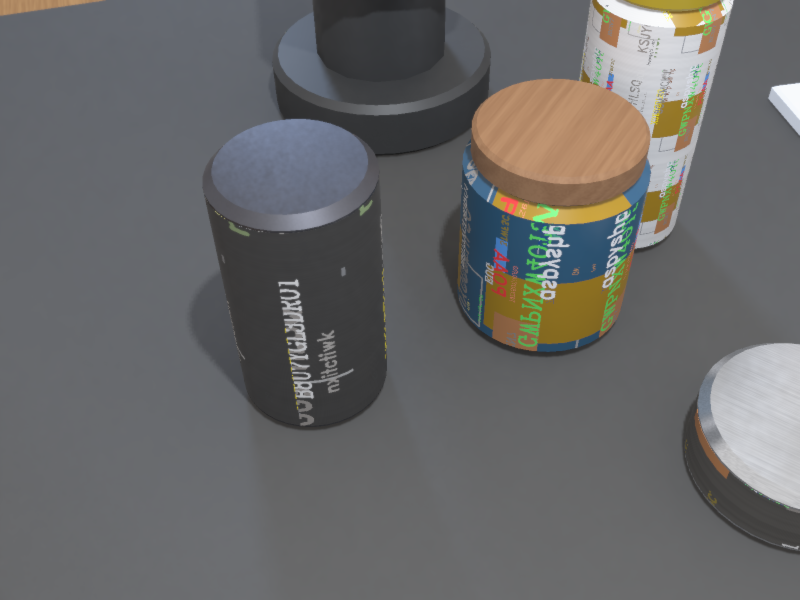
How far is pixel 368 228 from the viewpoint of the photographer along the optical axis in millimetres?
341

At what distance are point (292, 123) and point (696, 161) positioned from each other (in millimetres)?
280

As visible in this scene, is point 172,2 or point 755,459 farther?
point 172,2

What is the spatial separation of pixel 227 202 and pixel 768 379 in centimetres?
22.9

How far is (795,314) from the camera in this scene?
1.476 feet

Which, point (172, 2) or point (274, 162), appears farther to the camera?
point (172, 2)

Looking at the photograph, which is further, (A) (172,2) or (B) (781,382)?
(A) (172,2)

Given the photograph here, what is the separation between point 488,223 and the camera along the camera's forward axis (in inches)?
15.32

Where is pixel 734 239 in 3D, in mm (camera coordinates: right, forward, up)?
(178, 489, 32)

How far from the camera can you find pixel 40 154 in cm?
55.1

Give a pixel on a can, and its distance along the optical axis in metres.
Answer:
(302, 267), 0.333 metres

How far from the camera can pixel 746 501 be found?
352 millimetres

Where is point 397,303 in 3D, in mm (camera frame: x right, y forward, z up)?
(-1, 459, -2)

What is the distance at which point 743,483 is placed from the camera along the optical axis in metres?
0.348

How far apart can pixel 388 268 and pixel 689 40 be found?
182 millimetres

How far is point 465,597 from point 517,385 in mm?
107

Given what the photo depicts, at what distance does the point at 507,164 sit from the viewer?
0.368 m

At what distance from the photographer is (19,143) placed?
1.834ft
